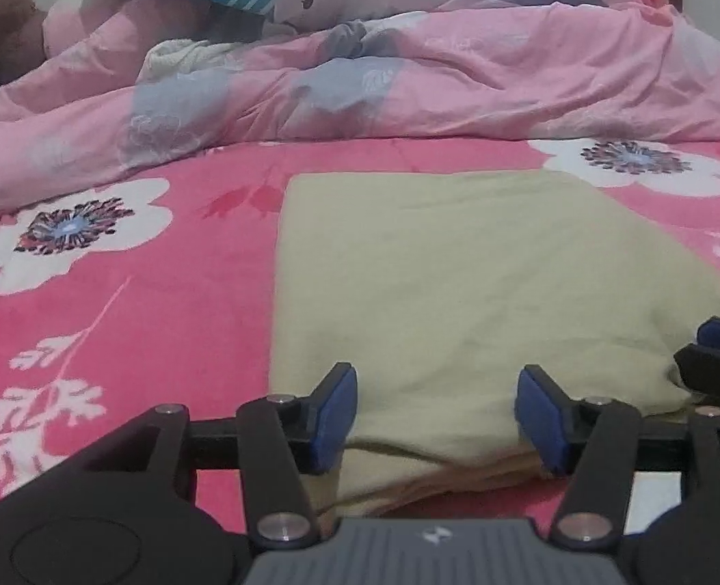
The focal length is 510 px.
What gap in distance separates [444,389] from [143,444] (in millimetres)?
99

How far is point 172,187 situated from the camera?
51.8cm

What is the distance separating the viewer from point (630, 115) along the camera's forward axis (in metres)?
0.564

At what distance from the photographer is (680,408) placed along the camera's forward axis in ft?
0.522

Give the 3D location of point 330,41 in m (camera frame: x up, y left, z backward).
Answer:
(0.375, 0.054, -0.705)

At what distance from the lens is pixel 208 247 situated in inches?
14.73

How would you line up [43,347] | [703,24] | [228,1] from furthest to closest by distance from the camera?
[703,24] > [228,1] > [43,347]

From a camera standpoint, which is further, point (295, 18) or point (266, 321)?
point (295, 18)

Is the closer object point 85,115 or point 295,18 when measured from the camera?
point 85,115

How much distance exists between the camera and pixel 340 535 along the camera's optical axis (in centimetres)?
6.0

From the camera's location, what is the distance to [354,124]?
61.5 cm

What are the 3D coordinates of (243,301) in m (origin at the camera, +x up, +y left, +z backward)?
(-0.005, 0.068, -0.294)

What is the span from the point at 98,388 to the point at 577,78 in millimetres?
648

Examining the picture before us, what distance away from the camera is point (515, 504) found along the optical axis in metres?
0.150

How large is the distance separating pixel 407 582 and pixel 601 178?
48.7 cm

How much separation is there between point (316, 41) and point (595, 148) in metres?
0.439

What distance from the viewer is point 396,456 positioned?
142 mm

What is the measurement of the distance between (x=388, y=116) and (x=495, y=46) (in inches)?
8.02

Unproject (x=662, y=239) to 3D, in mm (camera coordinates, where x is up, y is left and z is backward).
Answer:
(27, -163, -241)

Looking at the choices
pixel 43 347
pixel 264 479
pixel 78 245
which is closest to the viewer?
pixel 264 479

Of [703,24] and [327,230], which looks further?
[703,24]

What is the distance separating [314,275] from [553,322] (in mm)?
97

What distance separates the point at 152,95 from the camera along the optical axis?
0.587m
